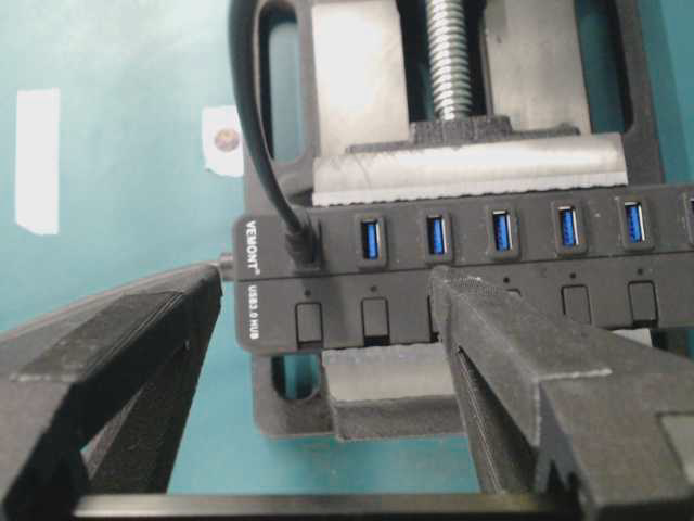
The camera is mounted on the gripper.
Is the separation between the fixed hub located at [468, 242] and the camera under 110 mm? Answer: Nope
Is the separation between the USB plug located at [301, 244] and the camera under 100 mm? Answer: Nope
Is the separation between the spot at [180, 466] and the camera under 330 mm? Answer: Yep
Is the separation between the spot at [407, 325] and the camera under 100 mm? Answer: Nope
